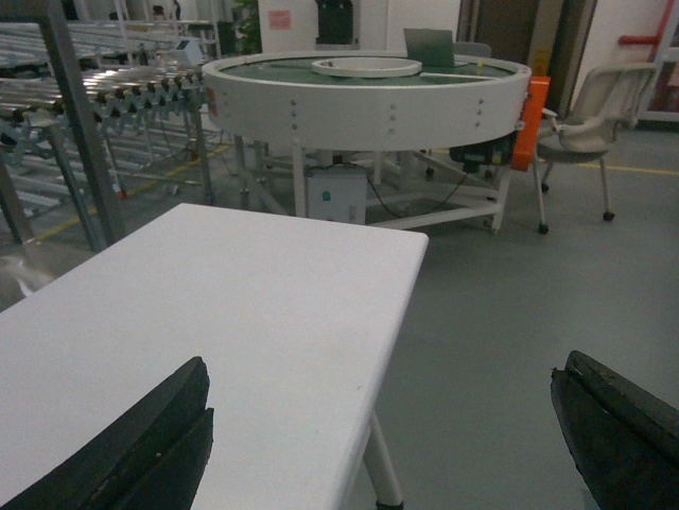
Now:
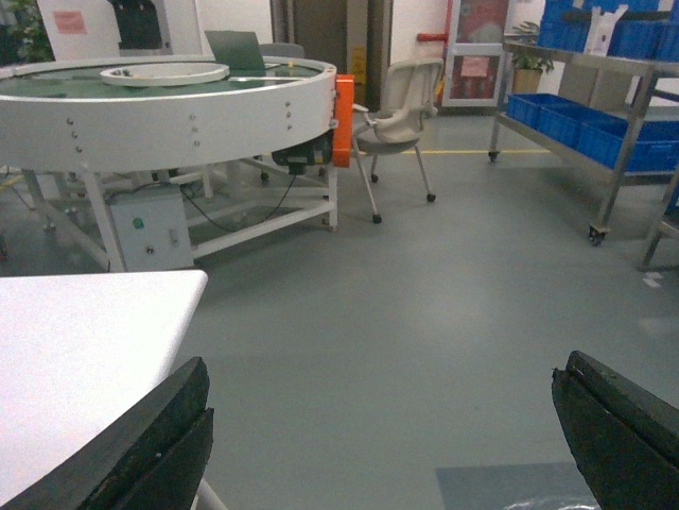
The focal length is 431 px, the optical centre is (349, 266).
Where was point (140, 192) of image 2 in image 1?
[332, 169]
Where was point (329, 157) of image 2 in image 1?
[507, 159]
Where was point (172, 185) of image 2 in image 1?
[358, 167]
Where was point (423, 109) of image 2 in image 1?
[621, 119]
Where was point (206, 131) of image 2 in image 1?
[402, 120]
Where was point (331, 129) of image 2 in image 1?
[516, 130]
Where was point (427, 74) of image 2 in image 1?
[634, 81]
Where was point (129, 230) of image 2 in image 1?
[318, 201]
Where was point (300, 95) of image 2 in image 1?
[494, 93]
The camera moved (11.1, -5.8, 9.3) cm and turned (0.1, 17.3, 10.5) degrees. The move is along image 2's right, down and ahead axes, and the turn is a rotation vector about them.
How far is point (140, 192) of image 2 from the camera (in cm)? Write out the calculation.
Same point in image 1: (332, 169)
Lens distortion: small
Without the rotation = (332, 169) rotated by (-0.1, -17.3, -10.5) degrees = (178, 181)
Parallax in x = 178 - 140 = 38 px
Pixels from centre = 178 - 349 = -171 px
Depth = (focal length * move right - pixels from centre * move ahead) / parallax = (431 * 11.1 - (-171) * 9.3) / 38 = (4784.1 - (-1590.3)) / 38 = 6374.4 / 38 = 167.7 cm
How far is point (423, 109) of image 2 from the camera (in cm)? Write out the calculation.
Same point in image 1: (621, 119)
Lens distortion: small
Without the rotation = (621, 119) rotated by (-0.1, -17.3, -10.5) degrees = (439, 106)
Parallax in x = 439 - 423 = 16 px
Pixels from centre = 439 - 349 = 90 px
Depth = (focal length * move right - pixels from centre * move ahead) / parallax = (431 * 11.1 - 90 * 9.3) / 16 = (4784.1 - 837) / 16 = 3947.1 / 16 = 246.7 cm
